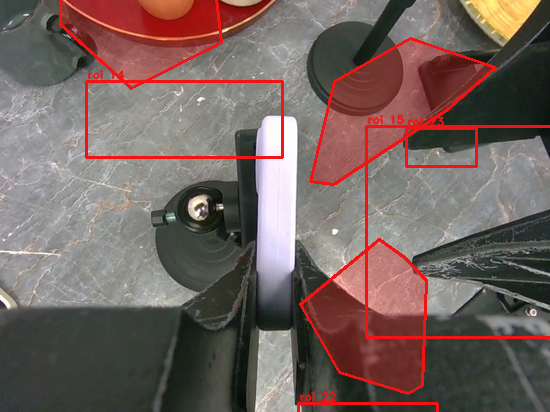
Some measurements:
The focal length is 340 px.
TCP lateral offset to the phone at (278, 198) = Right: 1 millimeter
